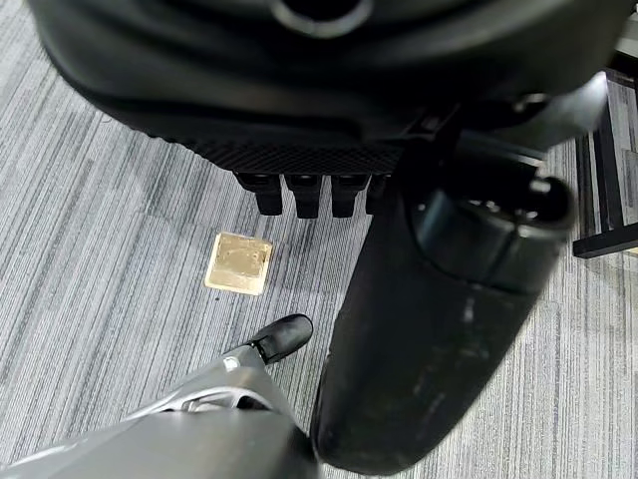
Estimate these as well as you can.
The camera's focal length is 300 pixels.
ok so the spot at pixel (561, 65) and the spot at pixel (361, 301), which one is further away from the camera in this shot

The farther one is the spot at pixel (361, 301).

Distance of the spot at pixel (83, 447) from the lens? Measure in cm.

10.7 cm, roughly.

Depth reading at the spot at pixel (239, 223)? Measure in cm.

About 65.5 cm from the camera.

